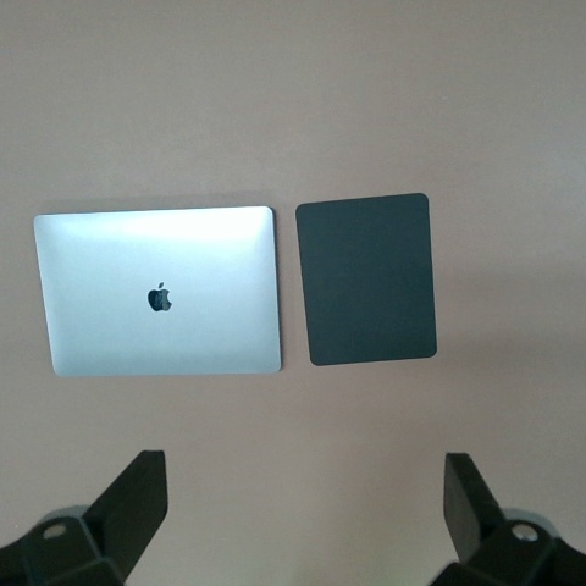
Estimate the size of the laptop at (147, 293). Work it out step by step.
Actual size ≈ 30.3 cm
Endpoints: (44, 298), (276, 289)
Size in pixels = √((276 - 44)² + (298 - 289)²) = 232 px
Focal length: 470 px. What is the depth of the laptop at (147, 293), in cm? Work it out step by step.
Distance from the camera = focal length × actual size / size in pixels = 470 × 30.3 / 232 = 61.4 cm
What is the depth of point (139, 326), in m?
0.608
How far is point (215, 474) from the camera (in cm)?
64.6
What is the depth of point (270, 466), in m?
0.642
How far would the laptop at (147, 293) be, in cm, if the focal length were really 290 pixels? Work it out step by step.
Distance from the camera = focal length × actual size / size in pixels = 290 × 30.3 / 232 = 37.9 cm
